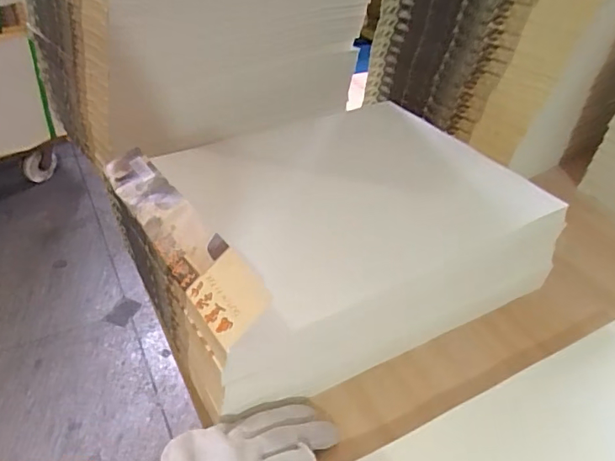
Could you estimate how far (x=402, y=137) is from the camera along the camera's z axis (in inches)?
22.26

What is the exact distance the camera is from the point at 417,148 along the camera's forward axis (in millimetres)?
551

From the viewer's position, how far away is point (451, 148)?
0.563 meters

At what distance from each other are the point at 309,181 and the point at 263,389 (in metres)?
0.211

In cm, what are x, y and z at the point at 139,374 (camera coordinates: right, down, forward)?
(-45.7, 39.2, 136.4)

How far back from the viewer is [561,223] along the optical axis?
52.1 centimetres

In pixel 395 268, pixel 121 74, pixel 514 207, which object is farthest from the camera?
pixel 121 74

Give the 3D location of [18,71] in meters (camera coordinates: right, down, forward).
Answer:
(-0.912, -0.504, 1.566)

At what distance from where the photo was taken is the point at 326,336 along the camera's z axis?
38.4cm

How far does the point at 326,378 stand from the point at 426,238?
0.147 meters

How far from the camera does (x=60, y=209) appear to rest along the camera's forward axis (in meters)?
1.961

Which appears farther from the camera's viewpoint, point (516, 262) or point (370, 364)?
point (516, 262)

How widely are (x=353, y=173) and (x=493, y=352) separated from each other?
0.213 meters

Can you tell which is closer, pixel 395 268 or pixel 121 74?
pixel 395 268

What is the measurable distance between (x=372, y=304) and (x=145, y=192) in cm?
22.4

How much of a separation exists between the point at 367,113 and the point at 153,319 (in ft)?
3.663

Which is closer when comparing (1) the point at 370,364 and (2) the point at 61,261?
(1) the point at 370,364

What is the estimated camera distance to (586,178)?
70.9 cm

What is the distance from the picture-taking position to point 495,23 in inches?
24.09

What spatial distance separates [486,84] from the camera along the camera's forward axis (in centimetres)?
65.0

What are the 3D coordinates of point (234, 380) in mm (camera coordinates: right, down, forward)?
(-51, 103, 349)

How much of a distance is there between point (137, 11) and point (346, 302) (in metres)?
0.368

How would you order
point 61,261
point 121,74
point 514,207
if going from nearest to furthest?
point 514,207 → point 121,74 → point 61,261
